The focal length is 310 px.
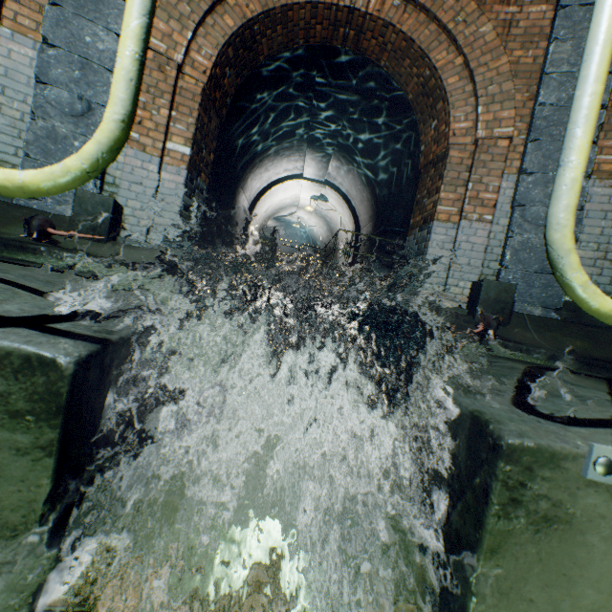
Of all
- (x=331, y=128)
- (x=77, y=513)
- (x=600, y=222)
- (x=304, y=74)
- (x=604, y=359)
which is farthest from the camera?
(x=331, y=128)

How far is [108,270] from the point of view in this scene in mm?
2363

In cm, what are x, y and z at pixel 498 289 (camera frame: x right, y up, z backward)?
(207, 18, -329)

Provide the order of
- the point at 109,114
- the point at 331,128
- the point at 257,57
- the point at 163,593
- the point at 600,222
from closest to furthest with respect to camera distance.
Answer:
the point at 109,114 < the point at 163,593 < the point at 600,222 < the point at 257,57 < the point at 331,128

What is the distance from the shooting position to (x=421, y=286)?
13.4 ft

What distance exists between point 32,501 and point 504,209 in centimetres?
470

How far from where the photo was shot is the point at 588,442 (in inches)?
28.2

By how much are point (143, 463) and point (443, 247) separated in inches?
159

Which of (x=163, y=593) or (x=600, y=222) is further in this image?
(x=600, y=222)

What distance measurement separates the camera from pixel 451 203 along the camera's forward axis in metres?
4.02

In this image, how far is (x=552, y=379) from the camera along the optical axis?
1394 millimetres

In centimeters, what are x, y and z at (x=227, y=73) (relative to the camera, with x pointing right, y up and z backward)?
(-109, 321, -421)

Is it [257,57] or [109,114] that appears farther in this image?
[257,57]

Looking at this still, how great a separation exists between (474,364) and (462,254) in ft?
8.38

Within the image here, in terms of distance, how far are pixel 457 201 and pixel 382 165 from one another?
5131mm

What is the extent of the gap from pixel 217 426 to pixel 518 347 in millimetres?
2423

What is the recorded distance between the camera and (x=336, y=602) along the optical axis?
1.04m

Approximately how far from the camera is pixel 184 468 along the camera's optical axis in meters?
0.98

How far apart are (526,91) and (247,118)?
5360 mm

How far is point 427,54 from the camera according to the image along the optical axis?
159 inches

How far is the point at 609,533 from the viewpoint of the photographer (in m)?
0.66

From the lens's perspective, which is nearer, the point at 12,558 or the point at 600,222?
the point at 12,558

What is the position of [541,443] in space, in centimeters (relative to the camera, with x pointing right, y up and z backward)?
(53, -31, -68)
